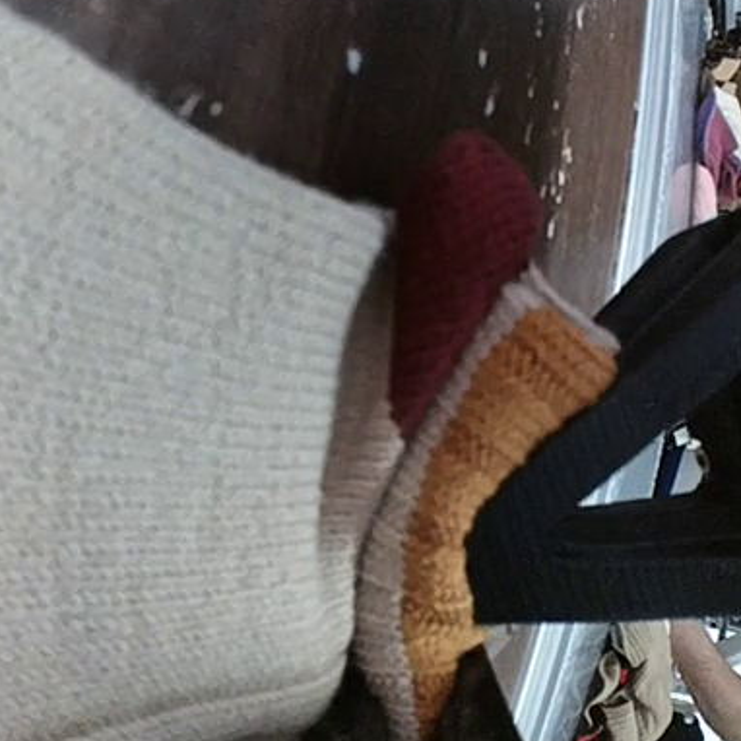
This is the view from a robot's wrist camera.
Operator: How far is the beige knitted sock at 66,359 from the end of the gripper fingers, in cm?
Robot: About 8 centimetres.
